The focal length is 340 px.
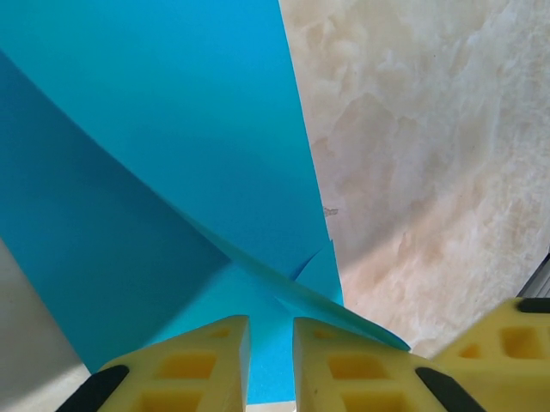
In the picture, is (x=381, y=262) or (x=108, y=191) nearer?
(x=108, y=191)

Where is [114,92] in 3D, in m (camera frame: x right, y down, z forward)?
(-0.038, -0.028, 0.081)

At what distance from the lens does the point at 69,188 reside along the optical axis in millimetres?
79

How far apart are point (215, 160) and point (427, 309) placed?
20.1cm

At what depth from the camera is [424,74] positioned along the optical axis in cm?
17.2

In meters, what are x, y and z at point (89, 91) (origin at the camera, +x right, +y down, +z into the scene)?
(-0.042, -0.027, 0.078)

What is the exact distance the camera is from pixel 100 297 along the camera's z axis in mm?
89

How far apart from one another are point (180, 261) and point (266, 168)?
0.04 metres

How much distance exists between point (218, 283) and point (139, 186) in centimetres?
4.2

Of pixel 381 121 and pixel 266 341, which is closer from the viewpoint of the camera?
pixel 266 341

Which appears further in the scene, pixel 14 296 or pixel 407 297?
pixel 407 297

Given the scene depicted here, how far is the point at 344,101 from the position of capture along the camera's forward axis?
0.14 metres

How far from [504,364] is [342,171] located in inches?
3.41

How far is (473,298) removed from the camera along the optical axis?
0.965 ft

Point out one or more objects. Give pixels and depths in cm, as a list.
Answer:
- beige marbled table [430, 154]: 19.3 cm

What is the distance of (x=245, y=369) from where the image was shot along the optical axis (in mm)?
83

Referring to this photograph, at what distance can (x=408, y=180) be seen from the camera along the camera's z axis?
18.2 centimetres

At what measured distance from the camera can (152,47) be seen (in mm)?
85
